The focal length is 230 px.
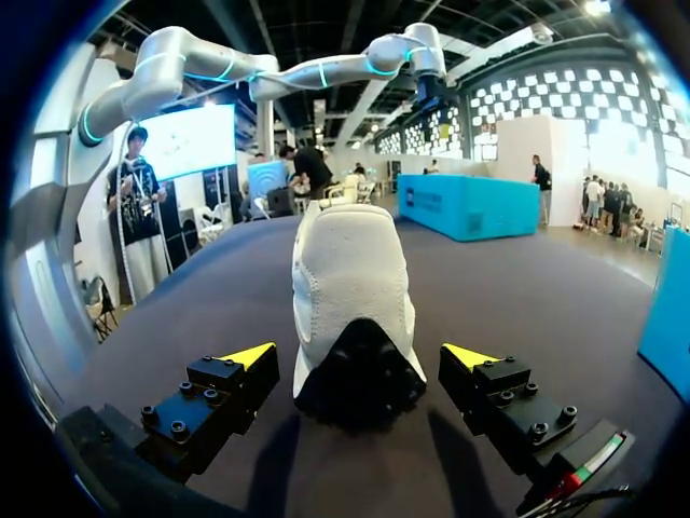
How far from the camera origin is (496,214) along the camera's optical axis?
44.5 centimetres

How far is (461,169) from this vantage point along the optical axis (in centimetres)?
567.1

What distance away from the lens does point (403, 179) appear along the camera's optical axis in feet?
2.215

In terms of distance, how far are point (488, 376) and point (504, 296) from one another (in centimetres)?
23.0

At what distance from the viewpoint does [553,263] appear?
31.4 centimetres

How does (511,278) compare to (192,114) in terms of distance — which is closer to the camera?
(511,278)

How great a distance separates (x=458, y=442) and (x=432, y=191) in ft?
1.734

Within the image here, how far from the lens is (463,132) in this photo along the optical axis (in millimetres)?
5277

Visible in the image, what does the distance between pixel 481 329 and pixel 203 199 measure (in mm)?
4378

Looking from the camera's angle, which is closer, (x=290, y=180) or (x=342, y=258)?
(x=342, y=258)

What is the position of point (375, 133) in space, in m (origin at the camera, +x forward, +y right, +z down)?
(7.066, 0.563, -4.674)

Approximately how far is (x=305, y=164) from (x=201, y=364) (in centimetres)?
307.3

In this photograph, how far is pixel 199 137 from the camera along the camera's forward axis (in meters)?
1.400

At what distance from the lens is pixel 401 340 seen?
0.349ft

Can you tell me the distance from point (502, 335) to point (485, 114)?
6.605 m

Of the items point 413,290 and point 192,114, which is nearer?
point 413,290

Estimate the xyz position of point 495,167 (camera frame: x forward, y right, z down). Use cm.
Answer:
(467.6, 347.0, -249.7)

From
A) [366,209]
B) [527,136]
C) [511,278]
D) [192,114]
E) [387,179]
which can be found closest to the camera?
[366,209]

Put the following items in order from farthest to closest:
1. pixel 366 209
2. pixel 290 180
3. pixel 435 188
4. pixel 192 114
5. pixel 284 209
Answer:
pixel 290 180, pixel 284 209, pixel 192 114, pixel 435 188, pixel 366 209

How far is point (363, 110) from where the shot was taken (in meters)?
6.383

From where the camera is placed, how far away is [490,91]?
3894mm

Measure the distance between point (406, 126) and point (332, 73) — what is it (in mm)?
7709

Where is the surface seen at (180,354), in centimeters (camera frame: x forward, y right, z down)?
(16.5, -18.3, 9.1)
